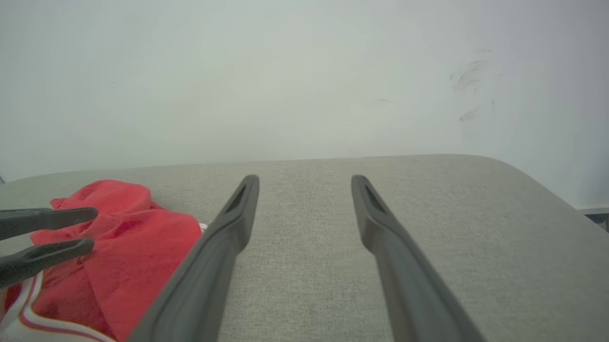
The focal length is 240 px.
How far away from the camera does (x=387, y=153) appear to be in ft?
1.953

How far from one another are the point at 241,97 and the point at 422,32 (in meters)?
0.415

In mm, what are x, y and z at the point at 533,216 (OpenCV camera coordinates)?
(278, 58, 268)

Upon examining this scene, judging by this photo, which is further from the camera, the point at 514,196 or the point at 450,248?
the point at 514,196

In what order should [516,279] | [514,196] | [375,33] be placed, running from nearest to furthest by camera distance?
1. [516,279]
2. [514,196]
3. [375,33]

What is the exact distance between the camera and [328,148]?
1.968 ft

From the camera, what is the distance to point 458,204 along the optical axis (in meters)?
0.292

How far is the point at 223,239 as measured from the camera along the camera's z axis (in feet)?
0.246

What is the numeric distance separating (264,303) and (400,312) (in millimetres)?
165

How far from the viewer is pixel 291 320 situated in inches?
7.18

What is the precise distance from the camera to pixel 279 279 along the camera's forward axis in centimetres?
21.3

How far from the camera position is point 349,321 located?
0.180 metres

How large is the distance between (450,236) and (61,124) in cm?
93.0

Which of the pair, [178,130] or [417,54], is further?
[178,130]

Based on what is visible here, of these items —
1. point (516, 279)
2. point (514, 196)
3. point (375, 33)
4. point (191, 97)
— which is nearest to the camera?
point (516, 279)

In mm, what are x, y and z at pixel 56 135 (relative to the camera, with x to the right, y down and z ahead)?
(-704, -95, 632)

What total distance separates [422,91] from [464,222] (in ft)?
1.171

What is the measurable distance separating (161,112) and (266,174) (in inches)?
15.12

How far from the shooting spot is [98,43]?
51.2 centimetres

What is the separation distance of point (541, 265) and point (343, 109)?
17.09 inches

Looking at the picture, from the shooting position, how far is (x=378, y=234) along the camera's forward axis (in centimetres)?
7.8

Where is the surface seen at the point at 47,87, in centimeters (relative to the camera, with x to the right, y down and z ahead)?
(-66.4, -21.1, 56.7)
